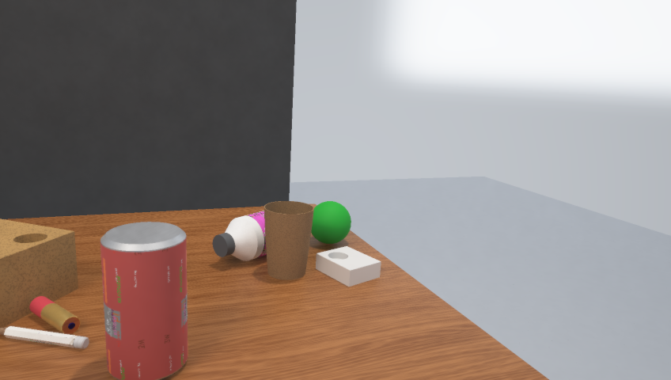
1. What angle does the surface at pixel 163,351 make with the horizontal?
90 degrees
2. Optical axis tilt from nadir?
77 degrees
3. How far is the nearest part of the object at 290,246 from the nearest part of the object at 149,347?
7 inches
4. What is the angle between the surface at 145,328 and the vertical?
0 degrees
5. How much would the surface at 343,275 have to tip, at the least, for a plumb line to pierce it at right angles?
90 degrees
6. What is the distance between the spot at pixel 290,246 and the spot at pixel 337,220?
5 inches
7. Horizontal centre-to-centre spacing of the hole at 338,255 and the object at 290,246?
3 inches
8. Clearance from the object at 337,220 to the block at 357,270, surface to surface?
2 inches
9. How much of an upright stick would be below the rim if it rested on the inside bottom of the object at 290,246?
3 inches
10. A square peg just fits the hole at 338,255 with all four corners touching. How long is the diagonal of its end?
1 inch
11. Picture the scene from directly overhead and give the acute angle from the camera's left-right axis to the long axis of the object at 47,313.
35 degrees
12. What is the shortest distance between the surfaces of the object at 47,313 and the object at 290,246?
9 inches
